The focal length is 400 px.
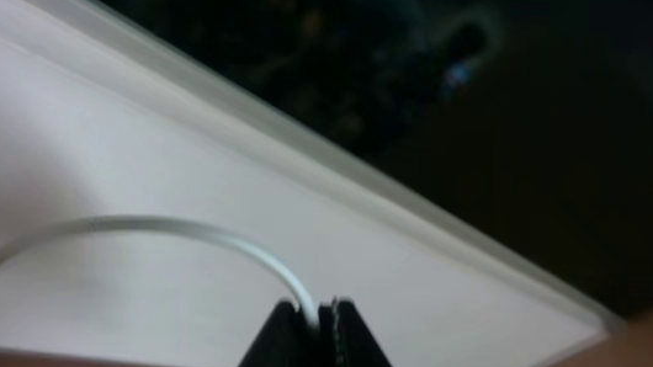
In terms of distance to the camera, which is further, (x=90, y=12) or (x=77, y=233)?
(x=77, y=233)

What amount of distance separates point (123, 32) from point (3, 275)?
24.7 centimetres

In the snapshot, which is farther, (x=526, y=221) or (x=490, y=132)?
(x=526, y=221)

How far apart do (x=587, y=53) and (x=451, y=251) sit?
29.1 cm

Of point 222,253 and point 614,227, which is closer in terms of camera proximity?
point 222,253

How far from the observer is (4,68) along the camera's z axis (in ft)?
0.787

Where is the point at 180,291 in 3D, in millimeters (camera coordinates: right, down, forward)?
(-156, 115, 423)

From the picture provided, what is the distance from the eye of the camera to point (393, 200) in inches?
17.33

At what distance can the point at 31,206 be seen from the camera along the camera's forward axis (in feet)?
1.009

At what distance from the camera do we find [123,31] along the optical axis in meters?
0.279

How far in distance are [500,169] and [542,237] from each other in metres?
0.206

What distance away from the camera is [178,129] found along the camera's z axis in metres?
0.304

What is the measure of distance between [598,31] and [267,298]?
499mm

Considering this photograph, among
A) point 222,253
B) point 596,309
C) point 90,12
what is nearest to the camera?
point 90,12

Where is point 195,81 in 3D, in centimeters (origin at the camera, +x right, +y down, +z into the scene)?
(-10.3, -8.0, 31.0)

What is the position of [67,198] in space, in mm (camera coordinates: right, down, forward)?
(-207, 12, 312)

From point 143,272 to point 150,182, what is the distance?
117 millimetres

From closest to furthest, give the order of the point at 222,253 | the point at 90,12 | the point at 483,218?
the point at 90,12 → the point at 222,253 → the point at 483,218

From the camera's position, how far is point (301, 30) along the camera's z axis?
1.310ft

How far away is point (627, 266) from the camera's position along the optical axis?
0.831 meters

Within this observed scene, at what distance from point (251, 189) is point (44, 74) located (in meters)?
0.174

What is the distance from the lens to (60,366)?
446 millimetres

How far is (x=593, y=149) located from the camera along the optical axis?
0.589 metres
